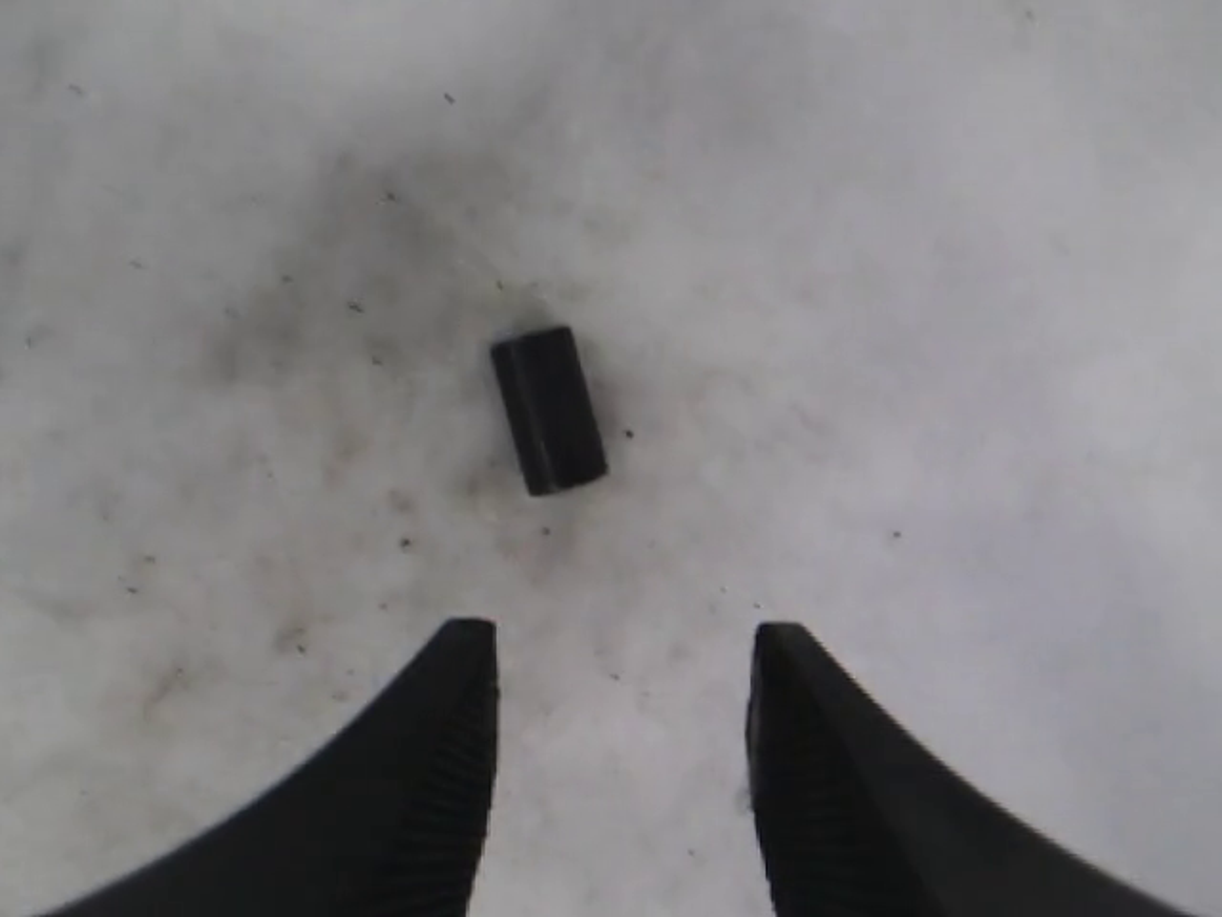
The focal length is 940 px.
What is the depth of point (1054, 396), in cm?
24.2
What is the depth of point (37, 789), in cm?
18.7
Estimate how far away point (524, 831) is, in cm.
20.9
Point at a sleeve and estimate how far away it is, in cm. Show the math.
Position in the image: (548, 409)
Endpoints: (529, 334), (569, 487)
Size in pixels = sqrt((569 - 529)^2 + (487 - 334)^2) = 158 px
Real size ≈ 3.3 cm
Distance = focal length * real size / size in pixels = 940 * 3.3 / 158 = 19.6 cm
